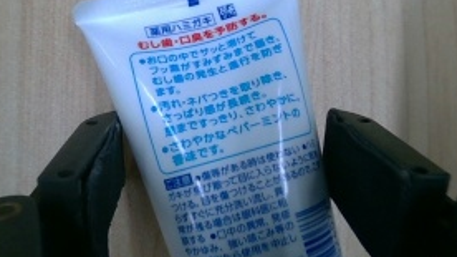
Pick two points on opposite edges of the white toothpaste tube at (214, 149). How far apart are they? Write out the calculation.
Physical size ≈ 4.5 cm
Endpoints: (138, 163), (314, 132)
Size in the image = √((314 - 138)² + (163 - 132)²) = 179 px
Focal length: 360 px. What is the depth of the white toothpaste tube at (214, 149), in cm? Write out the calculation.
Depth = focal length × physical size / size in the image = 360 × 4.5 / 179 = 9.1 cm
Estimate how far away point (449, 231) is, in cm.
6.1
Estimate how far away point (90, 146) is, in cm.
7.4
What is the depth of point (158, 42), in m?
0.096
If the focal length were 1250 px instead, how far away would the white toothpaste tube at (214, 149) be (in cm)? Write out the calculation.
Depth = focal length × physical size / size in the image = 1250 × 4.5 / 179 = 31.4 cm
